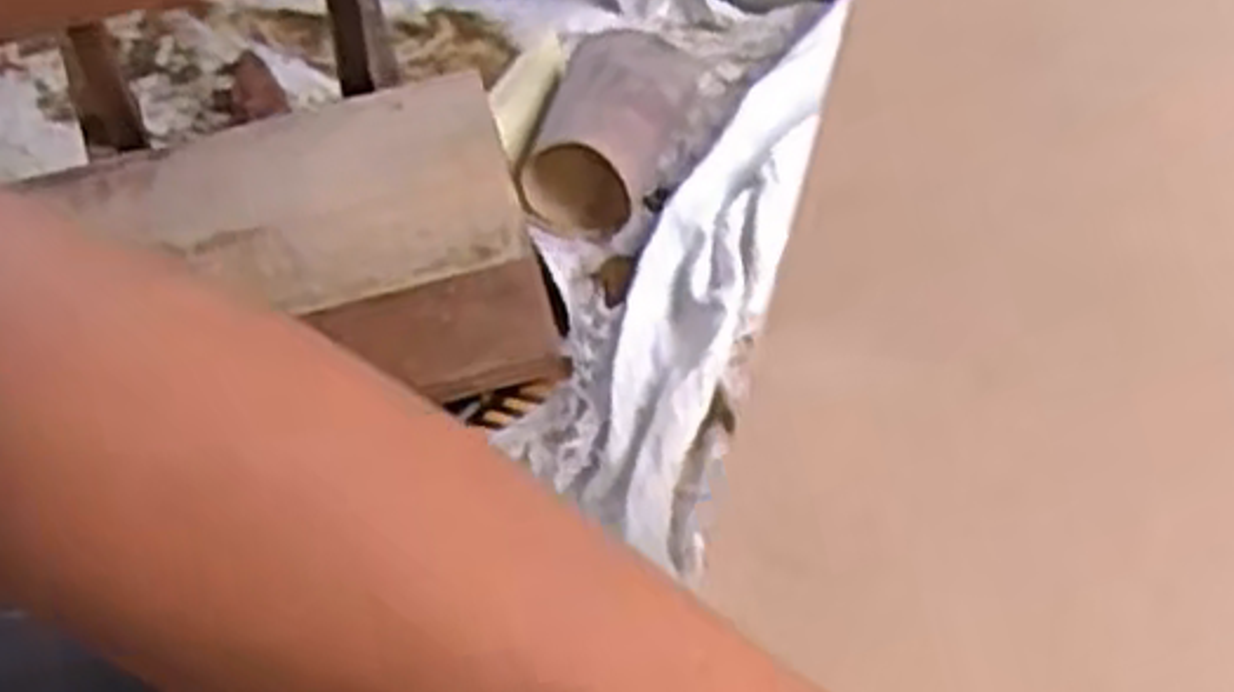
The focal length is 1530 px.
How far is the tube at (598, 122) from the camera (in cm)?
121.0
